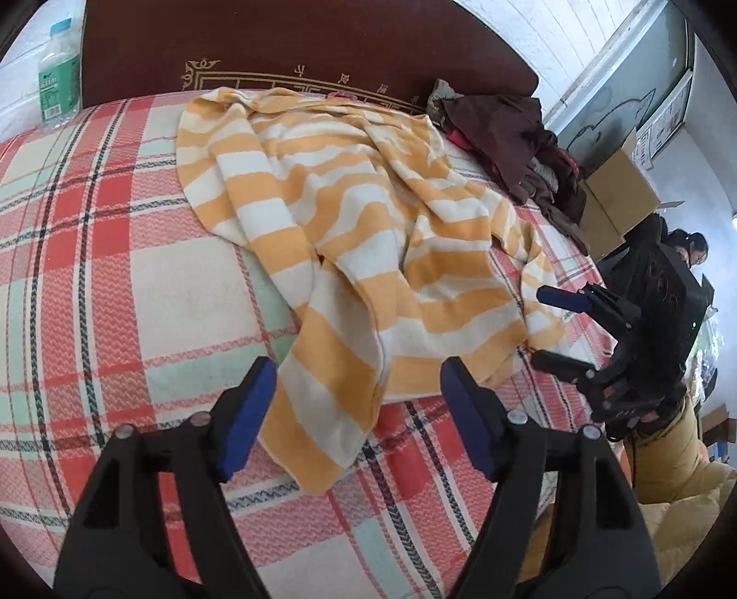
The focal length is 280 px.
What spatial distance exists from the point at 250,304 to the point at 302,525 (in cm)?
13.5

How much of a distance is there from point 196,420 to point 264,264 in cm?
11.9

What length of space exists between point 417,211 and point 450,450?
211 millimetres

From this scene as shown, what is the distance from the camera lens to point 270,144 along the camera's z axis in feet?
0.729

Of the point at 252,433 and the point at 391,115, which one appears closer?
the point at 252,433

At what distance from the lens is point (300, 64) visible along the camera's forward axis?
0.929ft

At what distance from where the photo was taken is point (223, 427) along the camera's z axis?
0.069 meters

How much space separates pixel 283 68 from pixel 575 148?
43.63 inches

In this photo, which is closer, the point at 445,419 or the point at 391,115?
the point at 445,419

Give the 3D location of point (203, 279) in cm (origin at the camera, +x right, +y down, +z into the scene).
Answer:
(-9.7, -0.9, 15.7)

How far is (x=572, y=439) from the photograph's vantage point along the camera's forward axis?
6.5 centimetres

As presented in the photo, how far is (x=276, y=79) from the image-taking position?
0.291 metres

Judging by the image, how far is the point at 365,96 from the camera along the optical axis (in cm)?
37.5

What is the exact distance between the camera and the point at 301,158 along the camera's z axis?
22.7 centimetres

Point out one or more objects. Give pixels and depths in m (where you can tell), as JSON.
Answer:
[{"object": "orange-and-white striped garment", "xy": [349, 221], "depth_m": 0.198}, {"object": "red plaid bed cover", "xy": [115, 276]}, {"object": "dark wooden headboard", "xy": [300, 41]}, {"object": "water bottle", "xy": [57, 78]}, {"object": "seated person", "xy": [691, 243]}, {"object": "cardboard box", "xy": [617, 194]}]

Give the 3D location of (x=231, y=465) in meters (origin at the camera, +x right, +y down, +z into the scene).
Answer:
(-0.036, 0.048, 0.062)

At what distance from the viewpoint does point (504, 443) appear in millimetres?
68

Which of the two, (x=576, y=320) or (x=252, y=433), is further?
(x=576, y=320)
